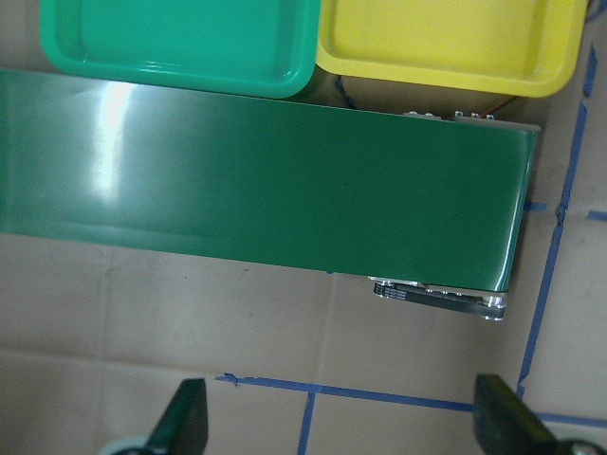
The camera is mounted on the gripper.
In terms of depth, which comes first from the camera: pixel (470, 170) or pixel (54, 248)?

pixel (470, 170)

How far from the camera would you say pixel (49, 288) is? Round it.

49 centimetres

At what distance from the camera does pixel (529, 212) appear? Round it.

47 centimetres

Pixel (174, 144) — depth? Round it.

39 centimetres

I need to know if pixel (129, 23) is closer than 100 centimetres to the camera. True or false?

true

Give the depth of pixel (369, 191) relative to the camera. Round it.

39 centimetres

